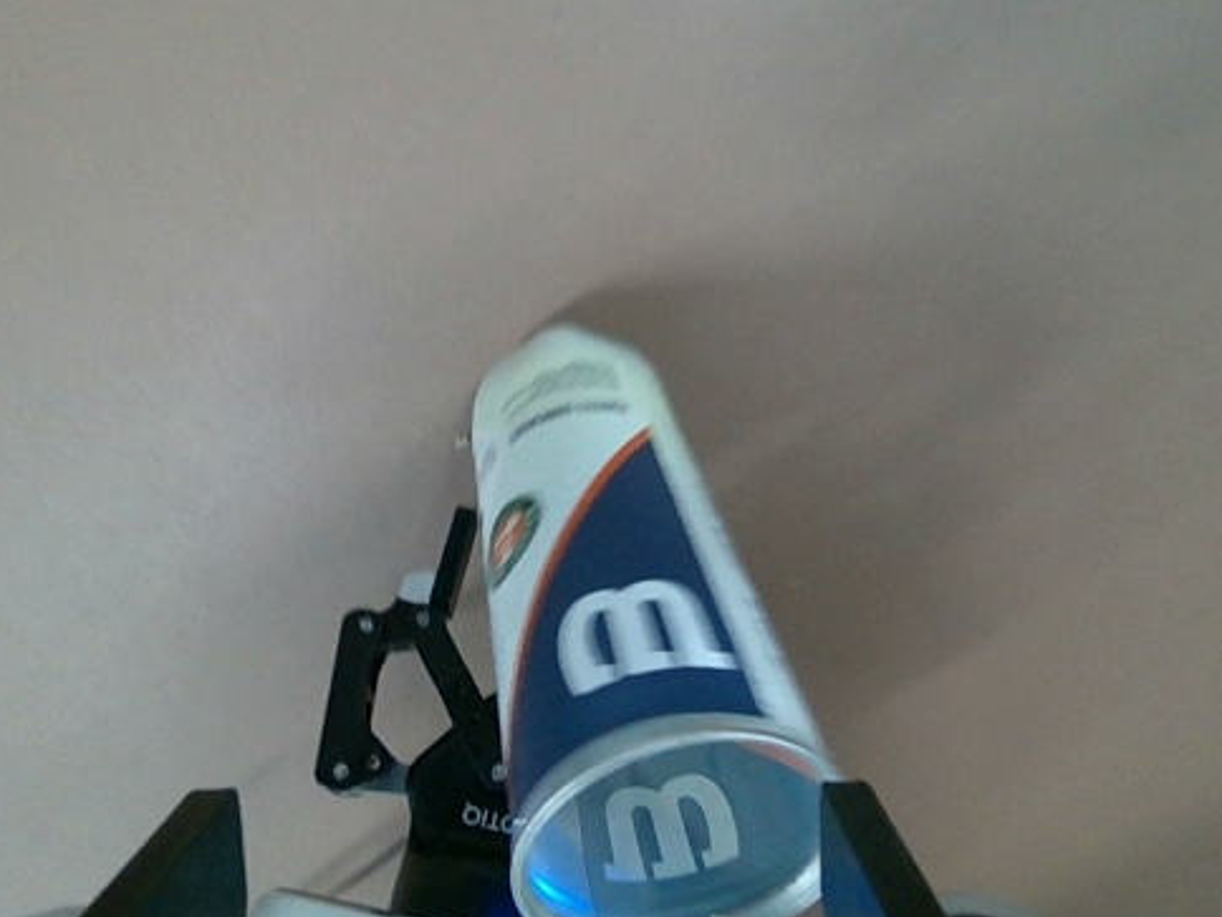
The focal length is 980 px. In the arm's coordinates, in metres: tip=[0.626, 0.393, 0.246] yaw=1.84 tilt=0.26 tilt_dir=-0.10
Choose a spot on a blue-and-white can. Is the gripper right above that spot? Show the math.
Blue-and-white can: at (662, 751)
Going straight down, the gripper lands at: (540, 777)
Offset right in the picture ≈ 0.021 m
Offset up in the picture ≈ -0.003 m
Picture right, in the arm's axes = (cos(yaw), sin(yaw)) = (cos(1.84), sin(1.84)) = (-0.266, 0.964)
Picture up, in the arm's axes = (-sin(yaw), cos(yaw)) = (-0.964, -0.266)
Move = offset right * picture right + offset up * picture up = 0.021 * (-0.266, 0.964) + (-0.003) * (-0.964, -0.266) = (-0.003, 0.021) m
Target = tip + move = (0.626, 0.393) + (-0.003, 0.021) = (0.623, 0.414) m
Length of the move = sqrt((-0.003)^2 + 0.021^2) = 0.021 m
Lined up (within 0.02 m)? 0.021 >= 0.02, so no
